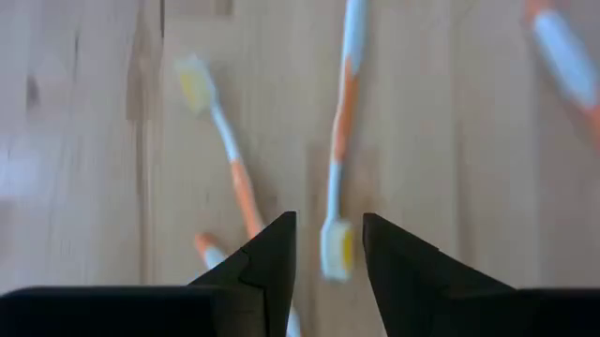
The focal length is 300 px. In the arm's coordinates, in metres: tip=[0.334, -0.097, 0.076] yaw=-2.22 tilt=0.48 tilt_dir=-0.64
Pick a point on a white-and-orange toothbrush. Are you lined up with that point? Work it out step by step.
White-and-orange toothbrush: at (336, 239)
Going straight down, the gripper lands at: (321, 219)
Gap right in the picture ≈ 0.008 m
Gap up in the picture ≈ -0.010 m
Picture right, in the arm's axes = (cos(yaw), sin(yaw)) = (cos(-2.22), sin(-2.22)) = (-0.605, -0.797)
Picture up, in the arm's axes = (-sin(yaw), cos(yaw)) = (0.797, -0.605)
Move = gap right × picture right + gap up × picture up = 0.008 × (-0.605, -0.797) + (-0.010) × (0.797, -0.605) = (-0.013, 0.000) m
Target = tip + move = (0.334, -0.097) + (-0.013, 0.000) = (0.321, -0.097) m
Length of the move = √((-0.013)² + 0.000²) = 0.013 m
Lined up (within 0.02 m)? 0.013 < 0.02, so yes
